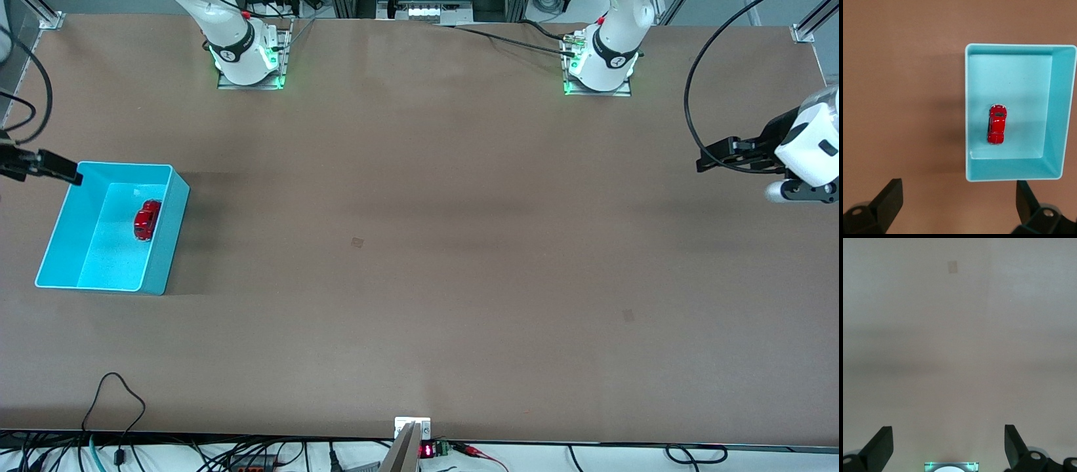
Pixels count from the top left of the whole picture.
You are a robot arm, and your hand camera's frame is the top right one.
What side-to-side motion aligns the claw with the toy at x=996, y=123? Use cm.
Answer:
Probably 7.0 cm to the right.
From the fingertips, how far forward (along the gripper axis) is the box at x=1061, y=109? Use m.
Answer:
0.312 m or so.
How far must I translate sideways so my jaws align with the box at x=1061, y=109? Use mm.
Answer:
226 mm to the right to line up with the box at x=1061, y=109.
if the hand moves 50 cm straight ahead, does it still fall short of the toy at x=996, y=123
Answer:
Nope.
